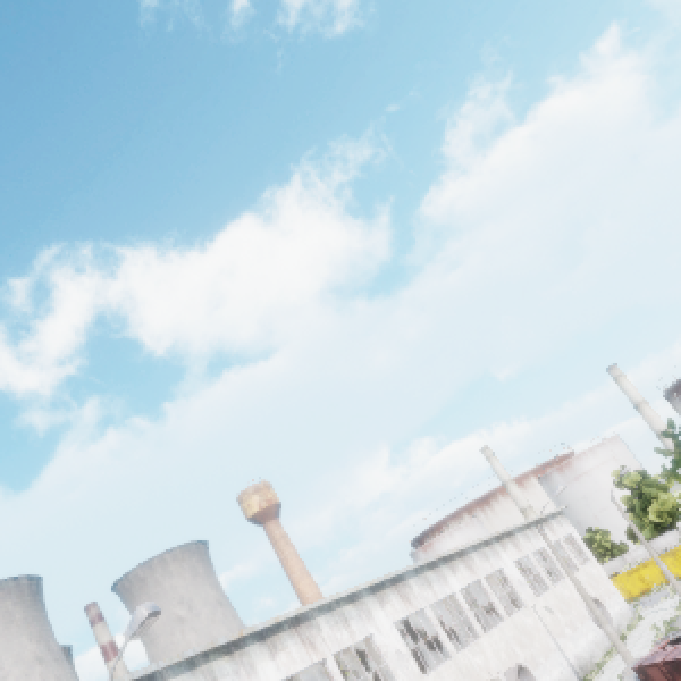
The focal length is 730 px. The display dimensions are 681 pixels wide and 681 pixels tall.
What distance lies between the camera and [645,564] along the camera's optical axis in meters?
73.6

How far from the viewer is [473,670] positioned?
3543 centimetres

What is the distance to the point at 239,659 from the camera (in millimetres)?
23594

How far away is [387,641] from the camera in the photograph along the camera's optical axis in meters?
31.4

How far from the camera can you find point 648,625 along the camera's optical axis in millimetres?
55434

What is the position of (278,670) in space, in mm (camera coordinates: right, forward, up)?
(-2260, 24731, -12011)

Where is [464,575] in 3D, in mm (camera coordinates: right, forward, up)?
(6637, 41664, -13658)

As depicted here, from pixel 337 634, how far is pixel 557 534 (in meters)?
34.5

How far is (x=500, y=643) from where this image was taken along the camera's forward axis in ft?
130

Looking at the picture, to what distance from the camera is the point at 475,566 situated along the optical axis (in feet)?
143

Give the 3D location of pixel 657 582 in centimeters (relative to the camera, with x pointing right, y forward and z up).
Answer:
(2879, 7309, -2367)

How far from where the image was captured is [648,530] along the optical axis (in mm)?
83592

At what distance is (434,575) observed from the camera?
3889cm
